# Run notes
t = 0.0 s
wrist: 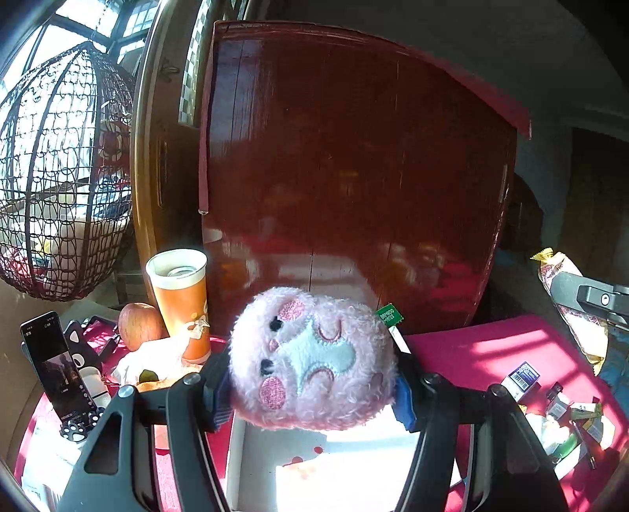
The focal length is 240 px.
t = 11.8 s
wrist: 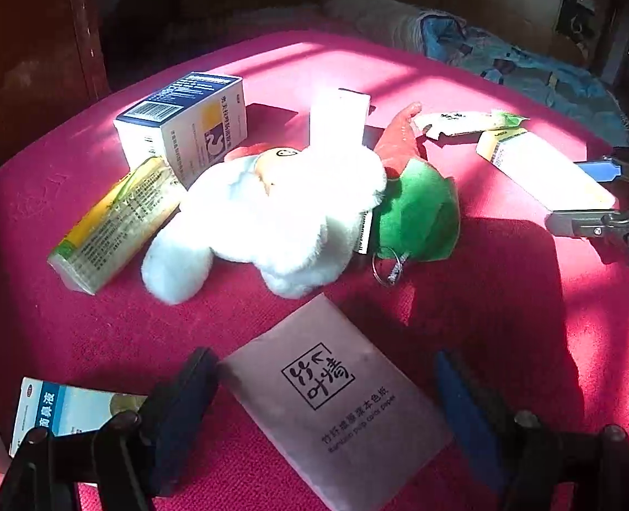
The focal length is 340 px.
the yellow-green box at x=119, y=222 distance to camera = 13.8 centimetres
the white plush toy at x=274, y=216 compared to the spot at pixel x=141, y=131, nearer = the white plush toy at x=274, y=216
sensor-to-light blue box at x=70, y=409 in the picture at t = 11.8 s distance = 9.3 centimetres
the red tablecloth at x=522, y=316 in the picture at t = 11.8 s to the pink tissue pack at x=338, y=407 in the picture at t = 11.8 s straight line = 12.3 centimetres
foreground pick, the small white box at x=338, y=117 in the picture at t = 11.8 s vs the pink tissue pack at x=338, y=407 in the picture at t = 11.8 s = the pink tissue pack
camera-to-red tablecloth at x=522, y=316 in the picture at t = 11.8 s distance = 15.5 centimetres
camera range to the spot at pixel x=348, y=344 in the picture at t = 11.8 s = 10.1 centimetres
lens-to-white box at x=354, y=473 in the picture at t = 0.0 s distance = 20.7 centimetres
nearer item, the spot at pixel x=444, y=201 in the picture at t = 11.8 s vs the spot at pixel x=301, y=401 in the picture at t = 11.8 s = the spot at pixel x=301, y=401 in the picture at t = 11.8 s
